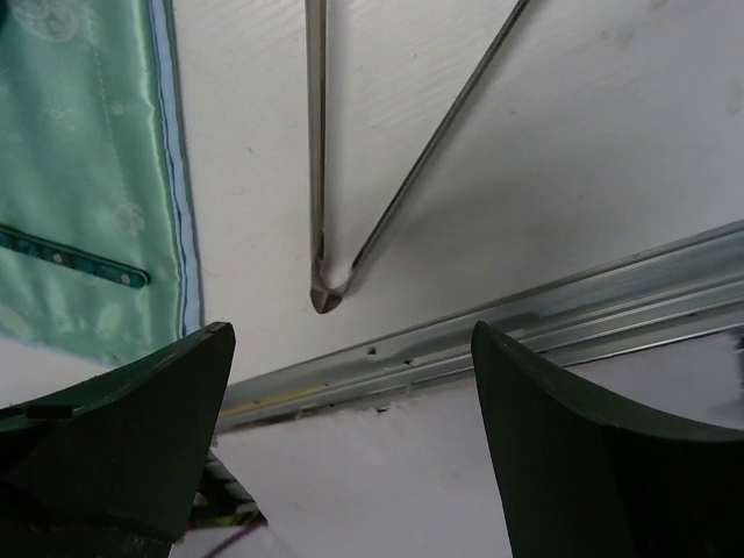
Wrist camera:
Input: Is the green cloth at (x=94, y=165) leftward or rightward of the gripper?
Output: It's left for the green cloth at (x=94, y=165).
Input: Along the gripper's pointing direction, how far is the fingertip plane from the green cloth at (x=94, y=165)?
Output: Looks like 129 millimeters.
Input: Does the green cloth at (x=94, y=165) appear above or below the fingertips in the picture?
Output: The green cloth at (x=94, y=165) appears above the fingertips in the picture.
